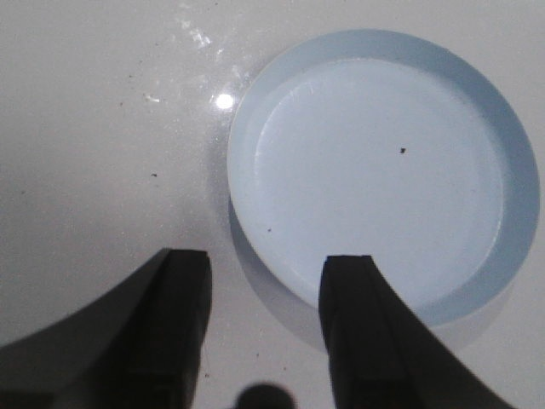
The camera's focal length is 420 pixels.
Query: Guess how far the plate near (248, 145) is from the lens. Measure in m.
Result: Roughly 0.26 meters from the viewpoint.
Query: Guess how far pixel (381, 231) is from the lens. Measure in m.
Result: Roughly 0.25 meters from the viewpoint.
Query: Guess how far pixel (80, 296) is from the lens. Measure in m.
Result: Roughly 0.23 meters from the viewpoint.
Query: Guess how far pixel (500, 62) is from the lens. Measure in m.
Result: Roughly 0.30 meters from the viewpoint.
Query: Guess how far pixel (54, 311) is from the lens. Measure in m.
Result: Roughly 0.22 meters from the viewpoint.
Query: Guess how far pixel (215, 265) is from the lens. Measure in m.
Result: Roughly 0.24 meters from the viewpoint.
